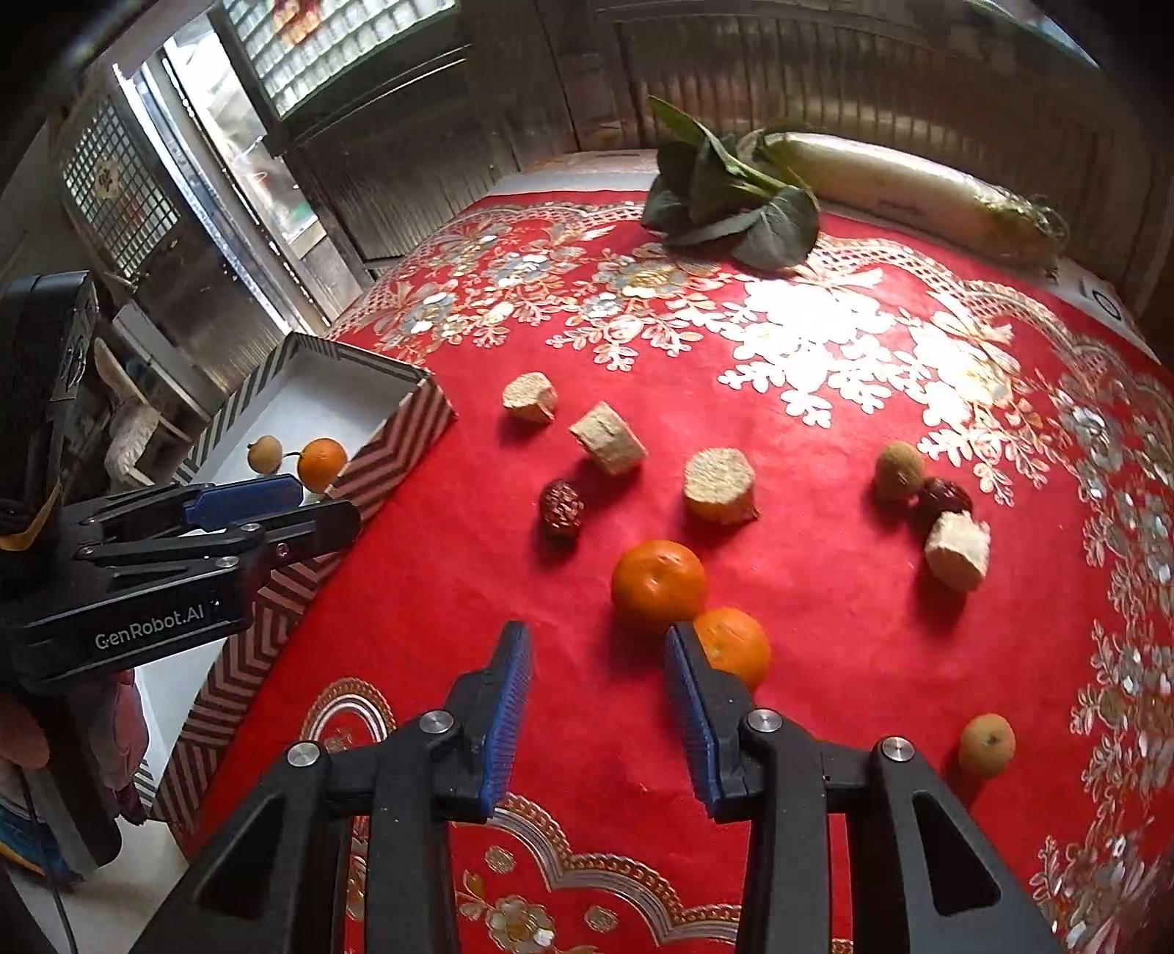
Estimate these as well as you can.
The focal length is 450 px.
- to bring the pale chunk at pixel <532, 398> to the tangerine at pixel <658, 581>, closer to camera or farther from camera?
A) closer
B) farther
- A
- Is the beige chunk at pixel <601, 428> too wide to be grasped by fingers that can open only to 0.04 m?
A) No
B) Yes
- A
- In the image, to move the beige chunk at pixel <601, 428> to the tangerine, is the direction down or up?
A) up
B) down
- B
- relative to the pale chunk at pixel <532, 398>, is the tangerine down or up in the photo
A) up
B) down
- B
